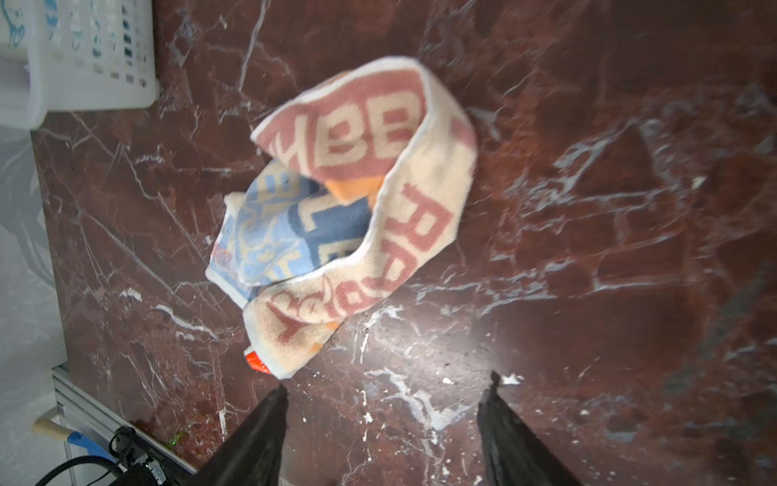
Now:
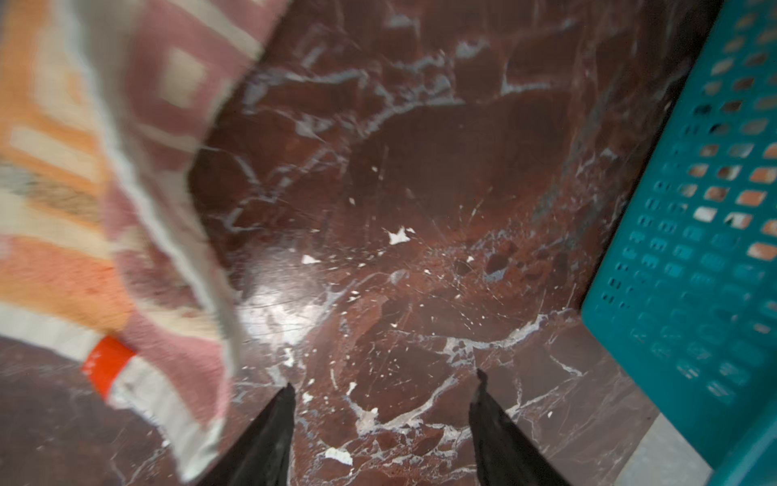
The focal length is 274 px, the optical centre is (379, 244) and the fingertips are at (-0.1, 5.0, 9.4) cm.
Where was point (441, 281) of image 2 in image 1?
[554, 423]
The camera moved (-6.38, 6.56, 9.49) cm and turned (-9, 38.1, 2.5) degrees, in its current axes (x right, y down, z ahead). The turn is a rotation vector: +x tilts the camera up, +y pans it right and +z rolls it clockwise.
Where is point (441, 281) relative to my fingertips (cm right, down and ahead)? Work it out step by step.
In image 1: (554, 423)
Lens distortion: small
Corrected for the turn = (554, 423) rotated by (9, -38.1, -2.5) degrees = (353, 342)
Disparity in x = 353 − 441 = -88 px
Pixels from centre = 353 − 379 = -26 px
Depth = (focal length × move right − pixels from centre × move ahead) / disparity = (274 × (-6.38) − (-26) × 9.49) / (-88) = (-1748.12 − (-246.74)) / (-88) = -1501.38 / (-88) = 17.1 cm
Right of the camera ≈ 3.9 cm
Down from the camera ≈ 2.1 cm
Offset = (right, down, depth) − fingertips = (3.9, 2.1, 17.1) − (-0.1, 5.0, 9.4) = (4.0, -2.9, 7.7) cm
If I closed now, would that point be between the fingertips? no
